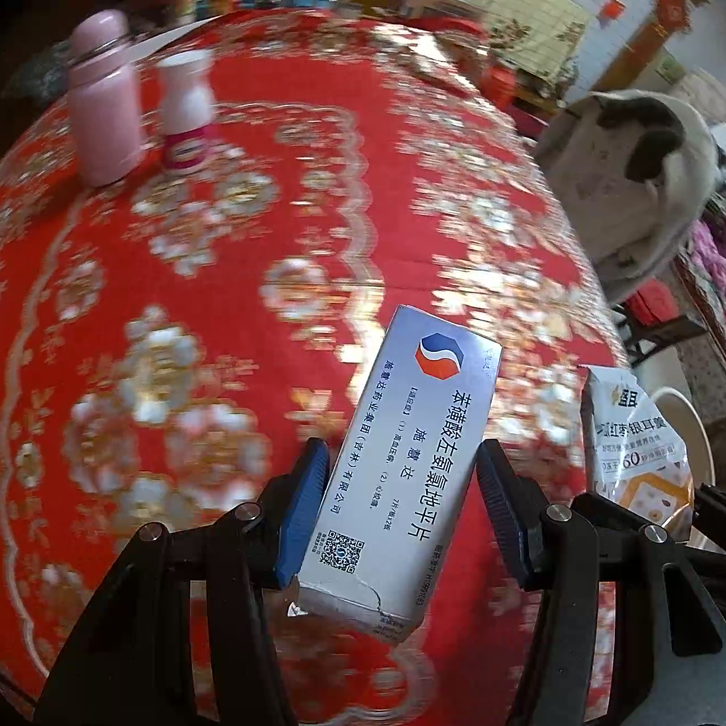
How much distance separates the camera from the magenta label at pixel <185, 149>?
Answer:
About 7.7 inches from the camera.
